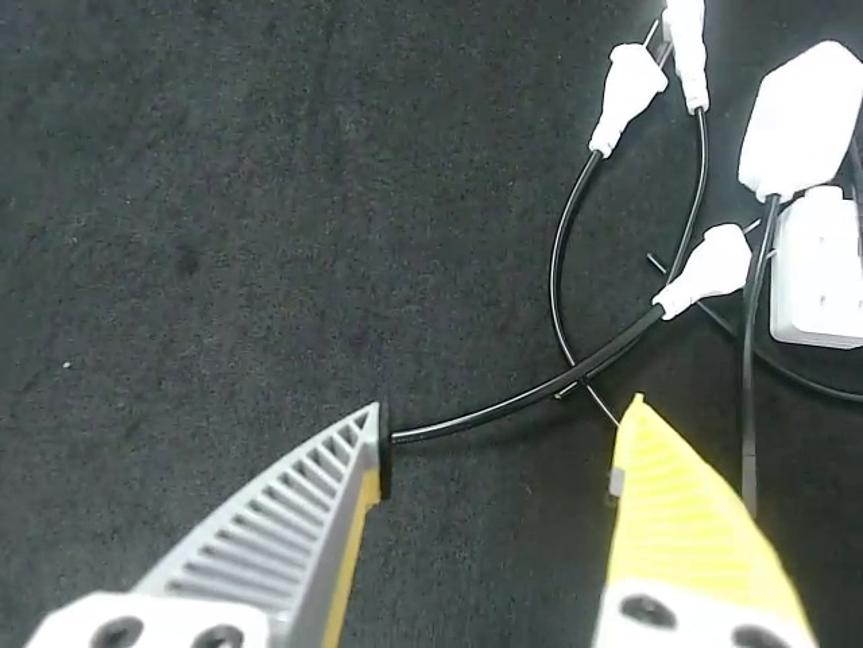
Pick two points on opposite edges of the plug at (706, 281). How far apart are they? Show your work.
Real size ≈ 3.3 cm
Edges: (682, 312), (744, 234)
Size in pixels = √((744 - 682)² + (312 - 234)²) = 100 px
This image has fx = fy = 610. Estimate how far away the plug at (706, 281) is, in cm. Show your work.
Distance from the camera = focal length · real size / size in pixels = 610 · 3.3 / 100 = 20.1 cm
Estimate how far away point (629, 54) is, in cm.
22.6
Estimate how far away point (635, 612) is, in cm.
8.0
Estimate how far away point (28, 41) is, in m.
0.24
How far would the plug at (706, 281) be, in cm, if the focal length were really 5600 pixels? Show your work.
Distance from the camera = focal length · real size / size in pixels = 5600 · 3.3 / 100 = 184.8 cm
